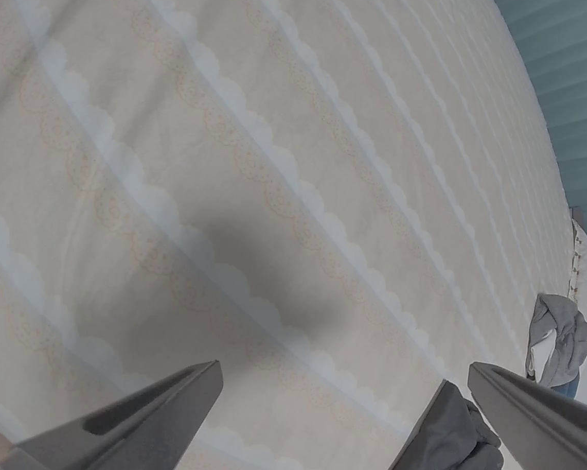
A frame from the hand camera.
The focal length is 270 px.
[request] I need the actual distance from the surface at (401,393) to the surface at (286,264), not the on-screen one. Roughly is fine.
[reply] ~171 mm.
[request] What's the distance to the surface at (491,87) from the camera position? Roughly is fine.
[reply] ~392 mm.
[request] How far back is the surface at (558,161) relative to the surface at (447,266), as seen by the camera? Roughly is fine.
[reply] ~738 mm.
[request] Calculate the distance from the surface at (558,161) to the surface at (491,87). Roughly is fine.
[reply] ~1229 mm.
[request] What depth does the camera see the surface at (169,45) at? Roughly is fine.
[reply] ~141 mm.
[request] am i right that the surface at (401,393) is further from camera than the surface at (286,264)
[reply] Yes.
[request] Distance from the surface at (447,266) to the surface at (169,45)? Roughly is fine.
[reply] ~314 mm.
